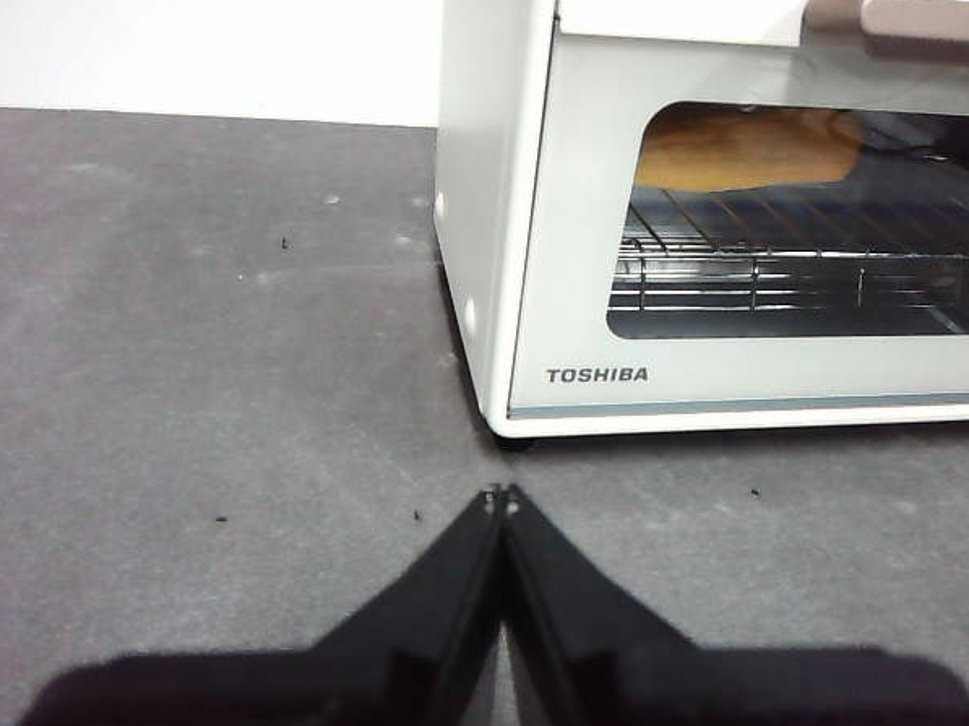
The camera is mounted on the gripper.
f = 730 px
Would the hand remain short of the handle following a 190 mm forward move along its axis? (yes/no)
No.
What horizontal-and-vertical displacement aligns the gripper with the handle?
104 mm right; 86 mm up.
